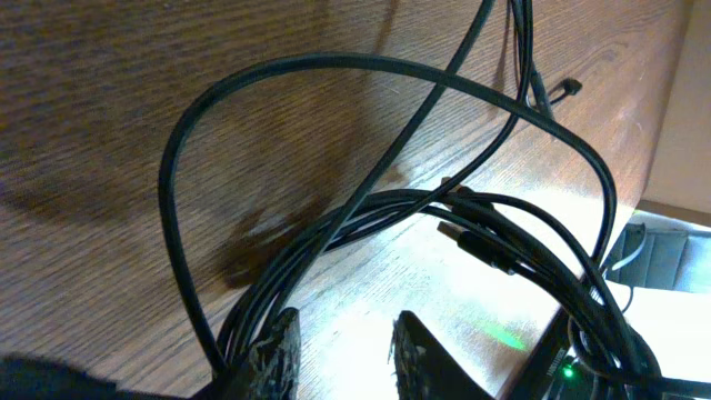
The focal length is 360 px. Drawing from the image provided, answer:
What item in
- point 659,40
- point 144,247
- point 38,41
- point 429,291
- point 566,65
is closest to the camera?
point 38,41

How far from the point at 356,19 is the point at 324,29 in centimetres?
1.5

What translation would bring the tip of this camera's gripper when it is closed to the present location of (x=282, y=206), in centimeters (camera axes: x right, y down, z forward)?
(-2.5, -3.2, 3.4)

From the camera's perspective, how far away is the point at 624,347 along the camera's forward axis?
0.117 m

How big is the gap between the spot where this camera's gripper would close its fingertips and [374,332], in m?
0.101

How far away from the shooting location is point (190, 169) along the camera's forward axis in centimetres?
10.4

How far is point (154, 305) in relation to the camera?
0.349ft

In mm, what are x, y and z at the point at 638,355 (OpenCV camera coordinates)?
(92, 51, 117)

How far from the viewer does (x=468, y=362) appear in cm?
29.3

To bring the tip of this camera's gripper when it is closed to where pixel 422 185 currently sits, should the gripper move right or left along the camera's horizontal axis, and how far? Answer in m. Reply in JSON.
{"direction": "right", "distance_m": 0.035}

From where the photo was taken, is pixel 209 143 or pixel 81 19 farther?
pixel 209 143

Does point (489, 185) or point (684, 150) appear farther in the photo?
point (684, 150)

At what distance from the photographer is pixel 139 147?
93 millimetres

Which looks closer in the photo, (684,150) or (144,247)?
(144,247)

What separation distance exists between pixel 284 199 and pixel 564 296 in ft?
0.349

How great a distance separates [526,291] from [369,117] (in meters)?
0.287

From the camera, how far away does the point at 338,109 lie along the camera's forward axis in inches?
5.32

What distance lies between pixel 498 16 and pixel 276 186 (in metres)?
0.157

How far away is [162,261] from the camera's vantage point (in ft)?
0.344

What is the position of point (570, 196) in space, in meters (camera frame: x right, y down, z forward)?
(0.224, -0.005, 0.375)

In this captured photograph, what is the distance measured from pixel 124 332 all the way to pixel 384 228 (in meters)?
0.099

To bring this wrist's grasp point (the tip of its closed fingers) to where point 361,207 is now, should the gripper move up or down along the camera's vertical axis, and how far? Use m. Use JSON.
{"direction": "up", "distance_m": 0.031}

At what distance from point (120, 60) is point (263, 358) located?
0.252ft

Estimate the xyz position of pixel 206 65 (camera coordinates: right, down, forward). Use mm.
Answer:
(-42, -38, 99)

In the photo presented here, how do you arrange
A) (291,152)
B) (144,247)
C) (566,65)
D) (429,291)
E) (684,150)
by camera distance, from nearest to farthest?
(144,247) → (291,152) → (429,291) → (566,65) → (684,150)

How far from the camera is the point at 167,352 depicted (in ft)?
0.370

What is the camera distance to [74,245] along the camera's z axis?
0.089m
